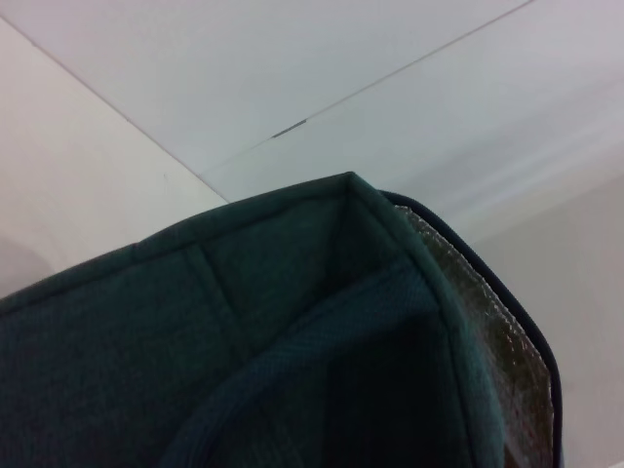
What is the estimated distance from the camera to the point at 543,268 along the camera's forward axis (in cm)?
164.9

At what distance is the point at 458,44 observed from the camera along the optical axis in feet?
2.157

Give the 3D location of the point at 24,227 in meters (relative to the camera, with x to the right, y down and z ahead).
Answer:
(-0.154, -0.005, 0.328)

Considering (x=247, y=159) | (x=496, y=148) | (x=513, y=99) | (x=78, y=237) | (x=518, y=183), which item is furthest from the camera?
(x=518, y=183)

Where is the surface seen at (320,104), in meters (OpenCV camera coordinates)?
(0.016, -0.146, 0.657)

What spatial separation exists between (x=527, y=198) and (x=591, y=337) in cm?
47.2

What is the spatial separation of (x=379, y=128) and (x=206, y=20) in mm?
344

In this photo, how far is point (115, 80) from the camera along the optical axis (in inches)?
19.59

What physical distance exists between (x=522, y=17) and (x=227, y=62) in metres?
0.344

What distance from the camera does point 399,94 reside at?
70.4 centimetres

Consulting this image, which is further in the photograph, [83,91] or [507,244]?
[507,244]

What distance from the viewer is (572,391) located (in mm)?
1609

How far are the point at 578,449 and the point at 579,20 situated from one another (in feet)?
4.151

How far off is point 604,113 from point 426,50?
0.593 metres

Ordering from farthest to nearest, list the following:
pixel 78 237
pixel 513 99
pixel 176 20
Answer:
pixel 513 99, pixel 176 20, pixel 78 237

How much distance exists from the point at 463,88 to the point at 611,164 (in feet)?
2.831

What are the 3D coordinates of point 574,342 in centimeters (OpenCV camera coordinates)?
(72.5, 28.6, 161.8)

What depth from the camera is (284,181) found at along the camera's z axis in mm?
805

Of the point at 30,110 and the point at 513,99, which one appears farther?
the point at 513,99

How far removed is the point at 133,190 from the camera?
0.507 meters

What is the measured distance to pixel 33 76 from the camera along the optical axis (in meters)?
0.417

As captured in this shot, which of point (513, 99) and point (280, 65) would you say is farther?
point (513, 99)

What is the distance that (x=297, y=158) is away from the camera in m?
0.754
